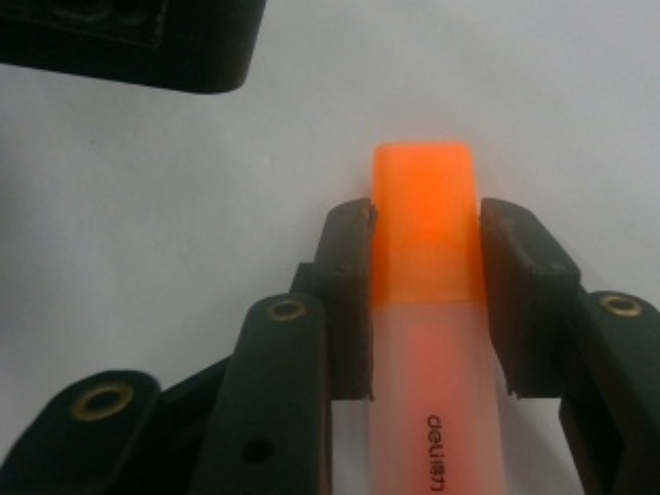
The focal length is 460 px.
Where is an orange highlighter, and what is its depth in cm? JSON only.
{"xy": [435, 449], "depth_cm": 7.2}
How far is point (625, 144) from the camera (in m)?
0.13
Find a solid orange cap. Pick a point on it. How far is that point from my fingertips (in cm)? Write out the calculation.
Where the fingertips would meet: pixel (430, 268), depth ≈ 11.2 cm
Solid orange cap: pixel (426, 241), depth ≈ 8.7 cm
Forward = object depth - fingertip depth = 8.7 - 11.2 = -2.5 cm
Right of the fingertips ≈ -0.3 cm
Down from the fingertips ≈ -0.7 cm
Straight-line distance = √(forward² + right² + down²) = √((-2.5)² + (-0.3)² + (-0.7)²) = 2.6 cm
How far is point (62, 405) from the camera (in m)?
0.05
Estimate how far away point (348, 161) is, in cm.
12.6
